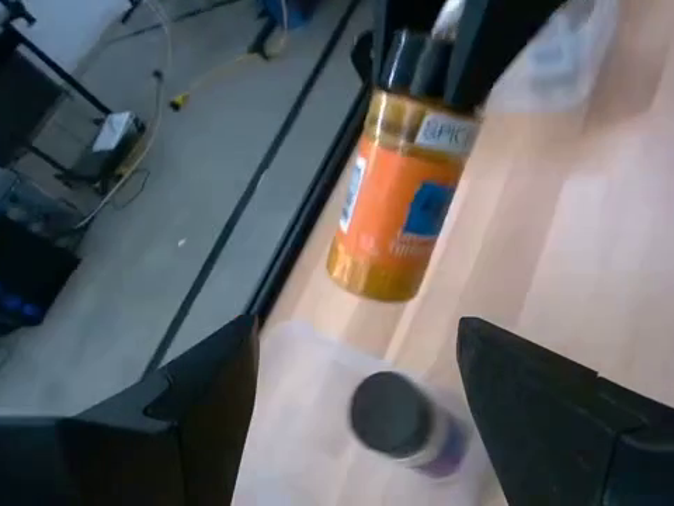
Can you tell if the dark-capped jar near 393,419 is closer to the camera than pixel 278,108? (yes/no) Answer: yes
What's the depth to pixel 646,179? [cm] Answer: I'd say 38.2 cm.
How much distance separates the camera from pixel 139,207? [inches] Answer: Close to 112.5 in.
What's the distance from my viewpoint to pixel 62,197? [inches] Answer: It's roughly 132.4 in from the lens.
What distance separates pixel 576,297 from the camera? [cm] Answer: Roughly 35.9 cm from the viewpoint.
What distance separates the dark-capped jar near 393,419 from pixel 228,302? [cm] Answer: ~183.0 cm
